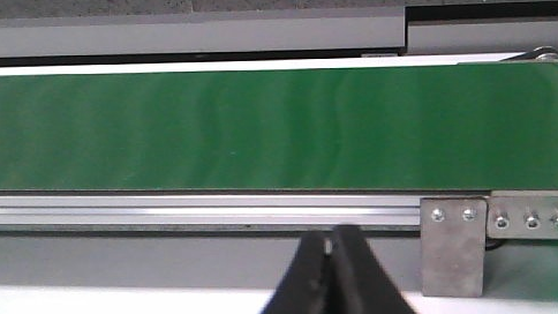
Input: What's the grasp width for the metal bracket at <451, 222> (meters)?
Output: Around 0.033 m, I'd say.
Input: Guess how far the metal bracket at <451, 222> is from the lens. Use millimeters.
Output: 299 mm or so.
